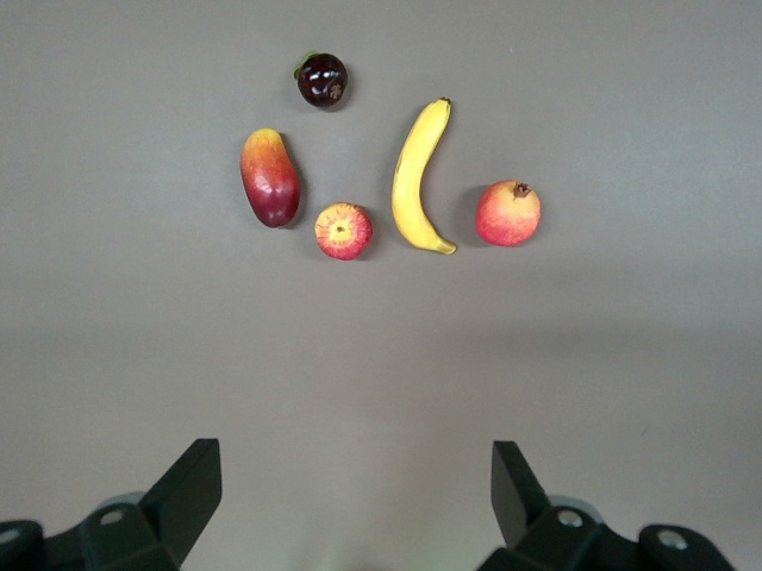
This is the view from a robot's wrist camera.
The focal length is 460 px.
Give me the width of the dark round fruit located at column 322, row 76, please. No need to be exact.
A grasp on the dark round fruit located at column 322, row 76 requires a jaw opening of about 6 centimetres.
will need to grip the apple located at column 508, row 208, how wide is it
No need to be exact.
A gripper closing on the apple located at column 508, row 208 needs an opening of about 7 centimetres.
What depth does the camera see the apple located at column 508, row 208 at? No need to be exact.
The distance between the lens and the apple located at column 508, row 208 is 53 centimetres.
